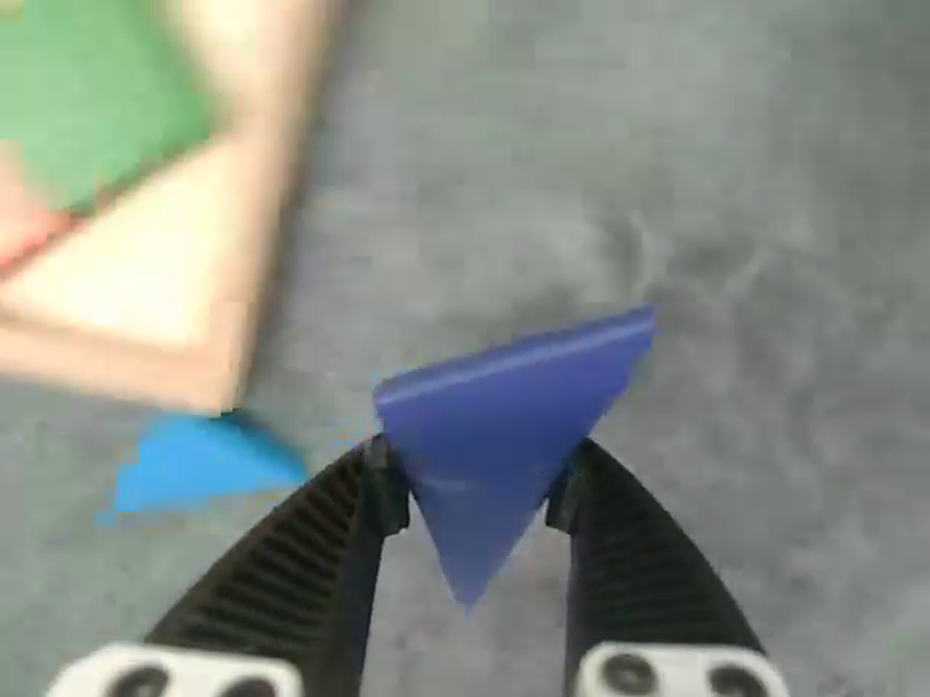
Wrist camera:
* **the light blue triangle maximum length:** 40 mm
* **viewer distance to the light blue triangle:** 154 mm
